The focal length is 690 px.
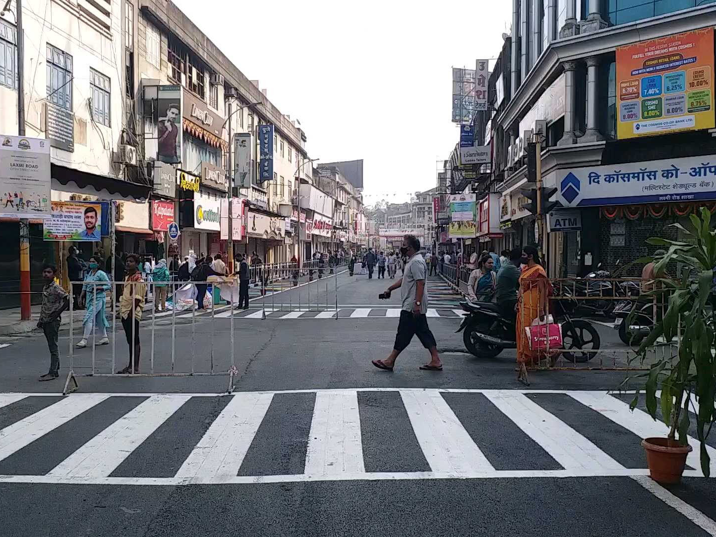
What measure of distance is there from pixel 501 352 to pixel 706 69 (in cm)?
1336

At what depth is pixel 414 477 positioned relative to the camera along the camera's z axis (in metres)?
5.63

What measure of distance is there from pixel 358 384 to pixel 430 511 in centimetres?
477

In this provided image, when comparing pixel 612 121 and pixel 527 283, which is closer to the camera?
pixel 527 283

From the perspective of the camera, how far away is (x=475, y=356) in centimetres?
1206

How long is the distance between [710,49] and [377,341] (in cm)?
1415

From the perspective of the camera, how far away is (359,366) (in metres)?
11.2

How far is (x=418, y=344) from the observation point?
45.2 feet

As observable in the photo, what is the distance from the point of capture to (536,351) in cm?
1053

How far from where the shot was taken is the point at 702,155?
2130cm

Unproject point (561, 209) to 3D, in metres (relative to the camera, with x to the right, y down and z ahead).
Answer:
(6.95, -2.03, 24.16)

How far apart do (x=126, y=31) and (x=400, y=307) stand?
52.7 ft

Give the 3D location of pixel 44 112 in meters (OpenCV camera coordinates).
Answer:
(-10.14, -5.06, 21.97)

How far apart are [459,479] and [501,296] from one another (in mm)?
6311

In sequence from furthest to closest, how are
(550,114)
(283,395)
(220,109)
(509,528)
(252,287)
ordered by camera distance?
(220,109), (252,287), (550,114), (283,395), (509,528)

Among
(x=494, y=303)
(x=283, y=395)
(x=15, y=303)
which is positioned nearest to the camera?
(x=283, y=395)

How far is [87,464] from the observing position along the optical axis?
5944mm

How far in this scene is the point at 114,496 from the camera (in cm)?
513

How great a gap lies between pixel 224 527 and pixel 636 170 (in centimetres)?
2093

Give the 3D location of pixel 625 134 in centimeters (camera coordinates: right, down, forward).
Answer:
(845, -422, 2246)

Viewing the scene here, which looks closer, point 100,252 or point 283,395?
point 283,395

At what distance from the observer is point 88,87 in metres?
25.2
